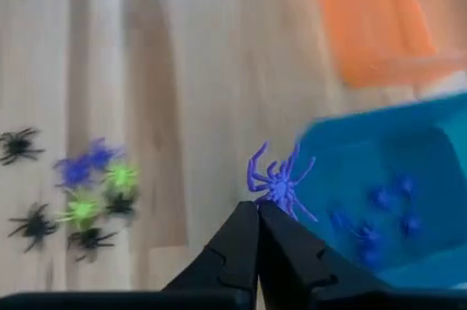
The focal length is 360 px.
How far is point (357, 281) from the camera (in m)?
0.061
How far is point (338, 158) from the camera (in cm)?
30.5
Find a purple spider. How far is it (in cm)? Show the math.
Location: (74, 167)
Opposite edges: (61, 175), (90, 169)
Apparent size = sqrt((90 - 61)^2 + (175 - 169)^2) = 30 px
Physical size: about 2.1 cm
Depth = focal length * physical size / apparent size = 360 * 2.1 / 30 = 25.2 cm
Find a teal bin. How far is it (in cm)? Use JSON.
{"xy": [462, 141], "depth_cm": 31.8}
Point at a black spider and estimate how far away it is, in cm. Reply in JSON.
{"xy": [14, 143], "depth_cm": 26.6}
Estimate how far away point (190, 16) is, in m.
0.320
